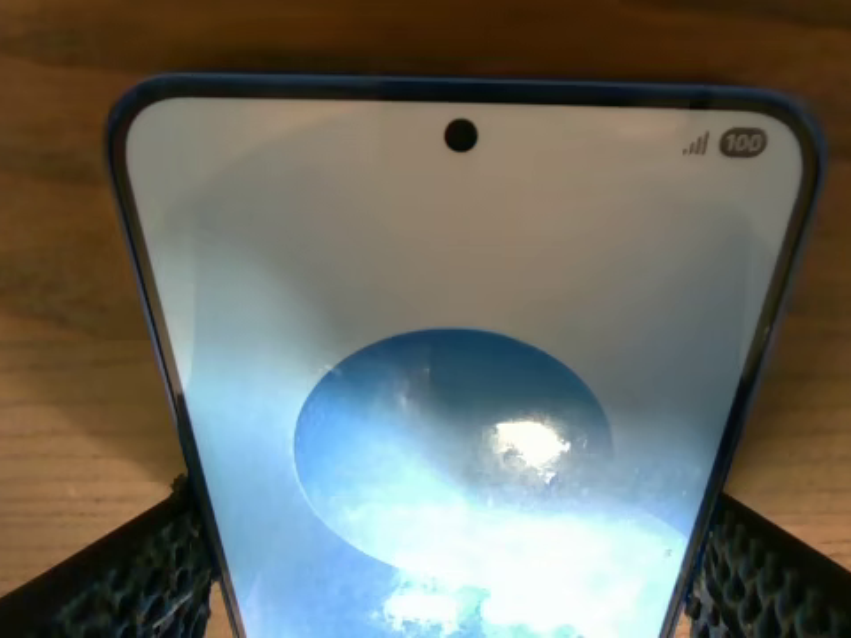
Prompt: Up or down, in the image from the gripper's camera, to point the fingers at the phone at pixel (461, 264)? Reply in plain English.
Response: In the wrist camera frame, the gripper points at the phone at pixel (461, 264) by going up.

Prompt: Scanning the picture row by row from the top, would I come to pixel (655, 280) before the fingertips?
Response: Yes.

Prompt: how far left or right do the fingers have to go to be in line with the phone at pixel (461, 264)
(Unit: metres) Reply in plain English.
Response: The off-center distance of the phone at pixel (461, 264) from the gripper centerline is 0.002 m to the right.

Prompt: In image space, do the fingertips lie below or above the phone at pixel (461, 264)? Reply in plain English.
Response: The fingertips appear below the phone at pixel (461, 264) in the picture.

